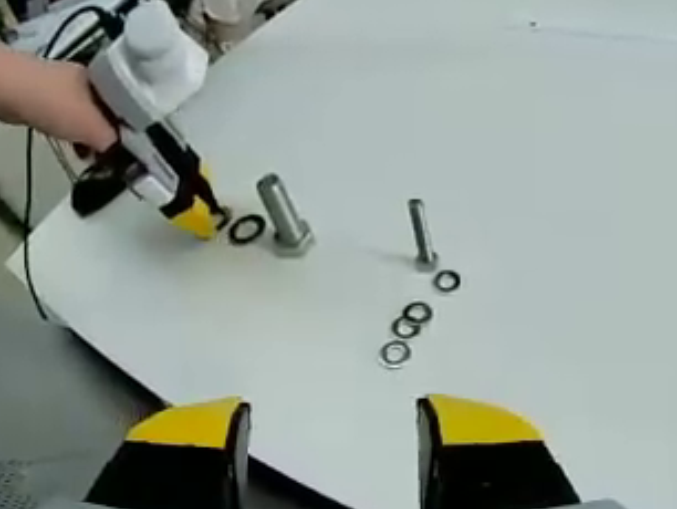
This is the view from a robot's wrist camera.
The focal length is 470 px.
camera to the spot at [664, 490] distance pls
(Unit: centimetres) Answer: Roughly 18.2 cm from the viewpoint.
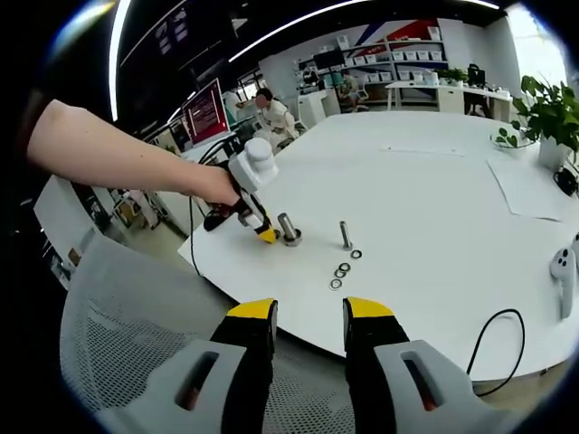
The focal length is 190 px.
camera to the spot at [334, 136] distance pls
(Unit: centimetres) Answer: Roughly 80.0 cm from the viewpoint.
